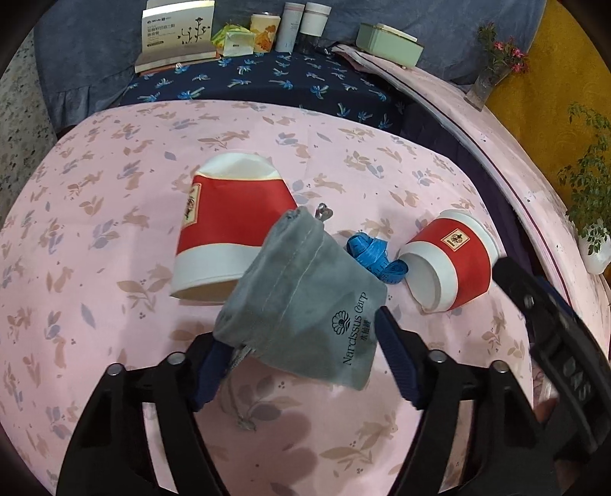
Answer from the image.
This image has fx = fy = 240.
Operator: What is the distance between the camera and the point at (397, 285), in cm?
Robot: roughly 16.4 cm
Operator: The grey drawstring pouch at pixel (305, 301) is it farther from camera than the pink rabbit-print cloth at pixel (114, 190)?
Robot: no
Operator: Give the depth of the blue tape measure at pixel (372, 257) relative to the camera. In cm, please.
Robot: roughly 14.5 cm
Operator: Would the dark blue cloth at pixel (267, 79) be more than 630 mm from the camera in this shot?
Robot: no
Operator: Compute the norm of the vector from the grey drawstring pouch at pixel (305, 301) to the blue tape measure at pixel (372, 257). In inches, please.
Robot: roughly 2.3 in
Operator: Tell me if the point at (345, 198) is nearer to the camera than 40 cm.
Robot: yes
